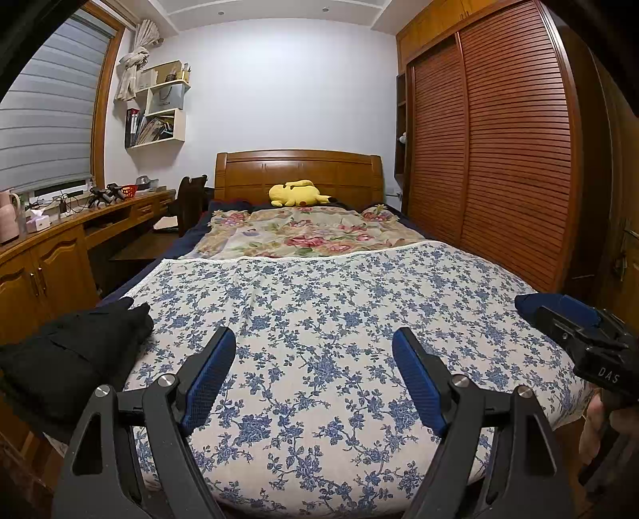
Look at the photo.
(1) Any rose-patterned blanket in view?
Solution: Yes
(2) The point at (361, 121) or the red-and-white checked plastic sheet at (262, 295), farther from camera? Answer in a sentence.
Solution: I don't see the red-and-white checked plastic sheet anywhere in the frame.
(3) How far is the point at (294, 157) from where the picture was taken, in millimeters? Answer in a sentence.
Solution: The depth is 1893 mm.
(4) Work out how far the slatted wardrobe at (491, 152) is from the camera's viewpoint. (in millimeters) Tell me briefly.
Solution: About 835 mm.
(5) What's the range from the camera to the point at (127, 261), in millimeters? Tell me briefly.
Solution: About 1111 mm.
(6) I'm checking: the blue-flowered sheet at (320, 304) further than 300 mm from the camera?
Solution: Yes
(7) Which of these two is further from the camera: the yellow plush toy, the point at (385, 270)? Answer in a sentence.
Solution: The yellow plush toy sits farther back.
